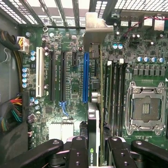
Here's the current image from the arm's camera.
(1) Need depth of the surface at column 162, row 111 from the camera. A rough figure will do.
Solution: 26 centimetres.
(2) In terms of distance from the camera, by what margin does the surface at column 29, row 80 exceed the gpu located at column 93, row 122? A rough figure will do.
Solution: 12 centimetres.
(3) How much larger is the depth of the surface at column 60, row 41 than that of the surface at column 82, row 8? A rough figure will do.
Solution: 7 centimetres.
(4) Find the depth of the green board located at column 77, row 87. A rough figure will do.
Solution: 25 centimetres.
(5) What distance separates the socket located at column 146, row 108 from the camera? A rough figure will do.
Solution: 26 centimetres.
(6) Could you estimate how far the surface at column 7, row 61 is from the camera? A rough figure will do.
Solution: 22 centimetres.
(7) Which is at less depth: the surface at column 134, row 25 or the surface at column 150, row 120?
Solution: The surface at column 134, row 25.
